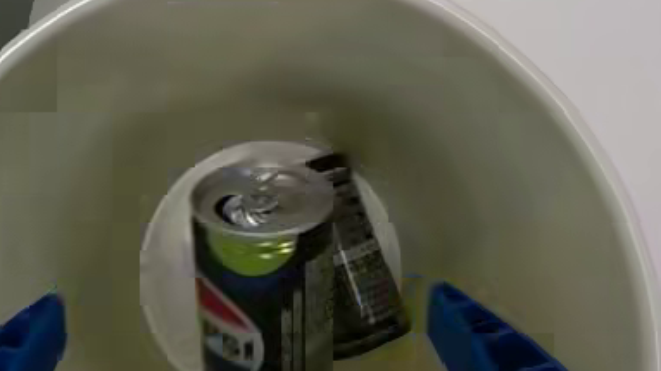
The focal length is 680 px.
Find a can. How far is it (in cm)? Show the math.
Position in the image: (366, 302)
Edge pixels: (347, 161), (373, 347)
Apparent size = sqrt((373 - 347)^2 + (347 - 161)^2) = 188 px
True size: about 9.6 cm
Distance = focal length * true size / apparent size = 680 * 9.6 / 188 = 34.7 cm
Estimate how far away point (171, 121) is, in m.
0.30
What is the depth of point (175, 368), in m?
0.37
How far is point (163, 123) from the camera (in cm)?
30.0
